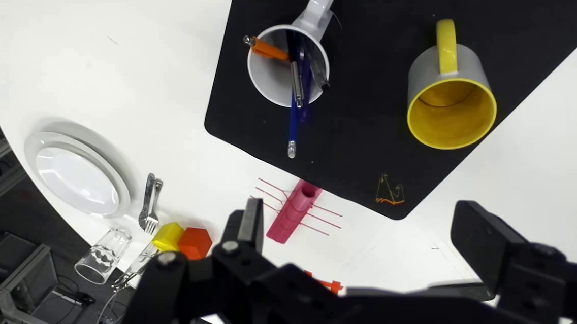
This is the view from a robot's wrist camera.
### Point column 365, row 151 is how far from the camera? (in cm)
It's about 54.5 cm away.

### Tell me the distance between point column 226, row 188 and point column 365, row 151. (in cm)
Looks like 28.3 cm.

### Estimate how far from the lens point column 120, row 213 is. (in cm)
I'd say 81.8 cm.

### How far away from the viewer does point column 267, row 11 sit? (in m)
I'd estimate 0.456 m.

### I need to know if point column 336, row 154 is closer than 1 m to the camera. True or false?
True

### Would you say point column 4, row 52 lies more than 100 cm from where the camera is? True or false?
False

